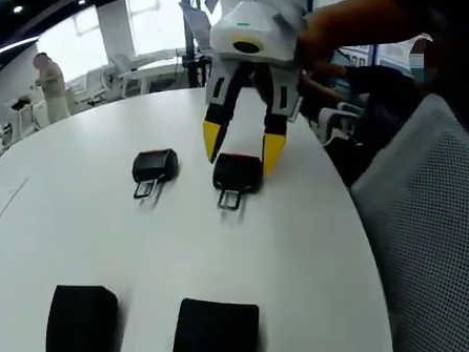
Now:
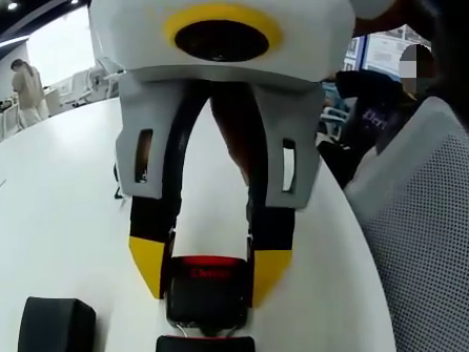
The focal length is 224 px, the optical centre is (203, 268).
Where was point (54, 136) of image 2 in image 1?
[73, 133]
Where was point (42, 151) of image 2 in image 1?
[61, 151]
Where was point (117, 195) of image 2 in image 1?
[136, 195]
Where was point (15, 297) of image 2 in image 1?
[40, 291]
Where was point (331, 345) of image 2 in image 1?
[328, 333]
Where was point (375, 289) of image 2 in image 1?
[374, 283]
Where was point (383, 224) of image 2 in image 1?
[385, 221]
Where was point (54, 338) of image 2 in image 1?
[80, 320]
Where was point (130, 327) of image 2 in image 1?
[148, 311]
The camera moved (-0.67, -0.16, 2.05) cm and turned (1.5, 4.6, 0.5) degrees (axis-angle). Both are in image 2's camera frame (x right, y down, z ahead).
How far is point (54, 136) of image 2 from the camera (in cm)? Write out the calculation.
Same point in image 1: (73, 133)
Lens distortion: too large to triangulate
Depth ≈ 37.8 cm
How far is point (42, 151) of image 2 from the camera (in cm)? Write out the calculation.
Same point in image 1: (61, 151)
Lens distortion: too large to triangulate
Depth ≈ 33.0 cm
